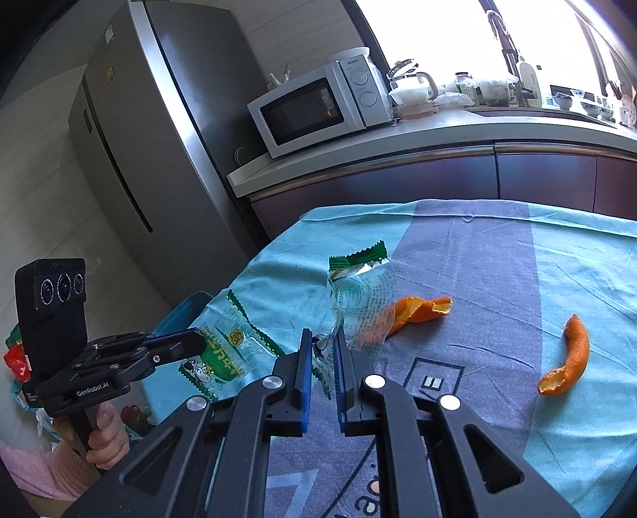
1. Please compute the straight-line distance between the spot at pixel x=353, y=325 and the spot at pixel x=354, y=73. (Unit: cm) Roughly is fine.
75
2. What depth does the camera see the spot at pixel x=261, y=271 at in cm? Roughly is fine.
36
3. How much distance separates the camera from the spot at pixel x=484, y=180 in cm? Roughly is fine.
45
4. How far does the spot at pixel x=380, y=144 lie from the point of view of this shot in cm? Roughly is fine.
50
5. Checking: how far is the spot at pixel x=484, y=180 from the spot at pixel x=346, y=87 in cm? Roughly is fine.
47
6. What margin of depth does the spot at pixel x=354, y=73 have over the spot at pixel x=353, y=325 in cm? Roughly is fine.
40
